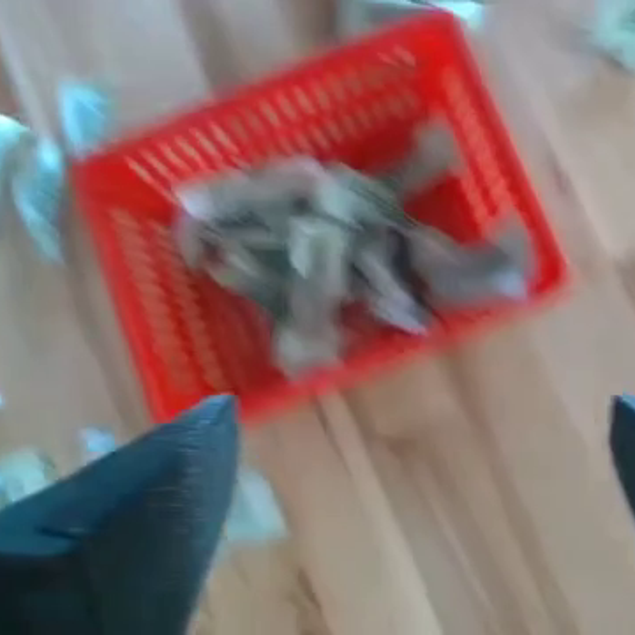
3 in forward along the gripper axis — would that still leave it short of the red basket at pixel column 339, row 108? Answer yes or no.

Yes

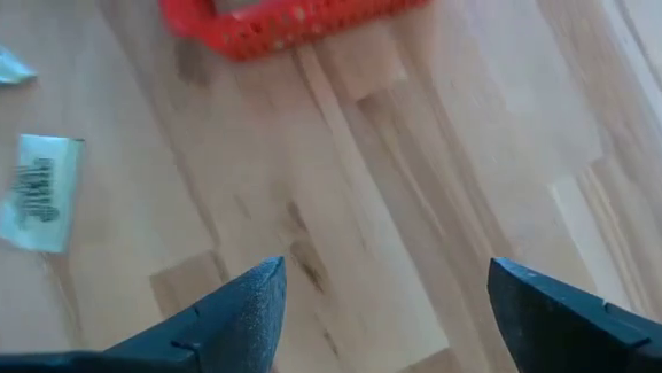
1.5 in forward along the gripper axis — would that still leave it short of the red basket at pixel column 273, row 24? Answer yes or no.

Yes

